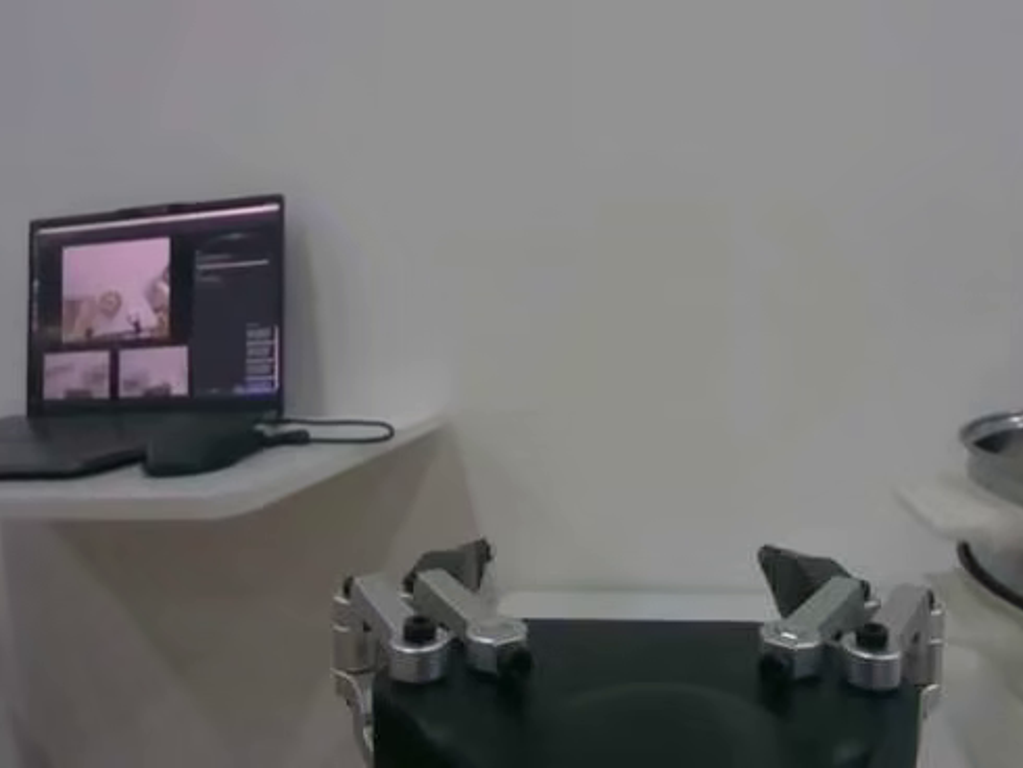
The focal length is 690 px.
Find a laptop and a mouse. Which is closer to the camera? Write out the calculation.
Laptop: at (153, 303), depth ≈ 83.0 cm
Mouse: at (195, 447), depth ≈ 53.7 cm
Depths: 53.7 < 83.0
Closer to the camera: mouse
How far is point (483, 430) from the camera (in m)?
0.796
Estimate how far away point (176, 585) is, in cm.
91.1
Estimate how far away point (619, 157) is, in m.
0.739
